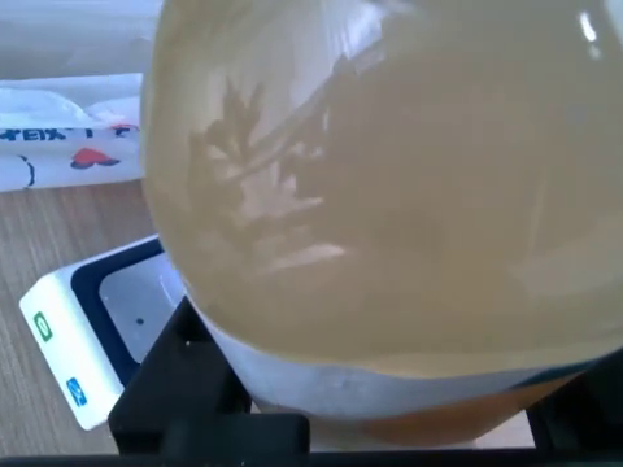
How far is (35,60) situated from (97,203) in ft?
0.36

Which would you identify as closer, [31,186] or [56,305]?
[56,305]

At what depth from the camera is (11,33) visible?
275mm

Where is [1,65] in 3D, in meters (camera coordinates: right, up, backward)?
(-0.186, 0.102, -0.262)

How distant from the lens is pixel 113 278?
0.893ft

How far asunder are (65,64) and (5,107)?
5.2 cm

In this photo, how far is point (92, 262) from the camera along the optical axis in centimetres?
27.0

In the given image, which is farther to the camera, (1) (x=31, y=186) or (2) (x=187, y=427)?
(1) (x=31, y=186)

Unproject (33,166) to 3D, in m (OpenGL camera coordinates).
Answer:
(-0.195, 0.047, -0.306)

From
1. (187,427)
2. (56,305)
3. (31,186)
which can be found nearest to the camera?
(187,427)

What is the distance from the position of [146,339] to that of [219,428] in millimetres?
225

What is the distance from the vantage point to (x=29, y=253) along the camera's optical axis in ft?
0.99

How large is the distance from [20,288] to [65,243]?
4.4cm

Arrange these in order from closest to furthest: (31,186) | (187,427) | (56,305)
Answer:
(187,427), (56,305), (31,186)

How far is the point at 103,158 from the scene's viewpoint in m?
0.33

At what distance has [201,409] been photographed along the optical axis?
0.07 metres

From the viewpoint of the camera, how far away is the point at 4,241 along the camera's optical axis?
0.29 meters

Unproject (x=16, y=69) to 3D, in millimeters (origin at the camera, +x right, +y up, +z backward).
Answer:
(-180, 101, -266)

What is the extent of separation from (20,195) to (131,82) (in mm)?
120

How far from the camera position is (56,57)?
0.29 m

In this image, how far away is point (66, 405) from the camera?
0.28 metres

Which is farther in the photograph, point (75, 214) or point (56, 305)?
point (75, 214)

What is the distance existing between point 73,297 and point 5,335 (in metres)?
0.06
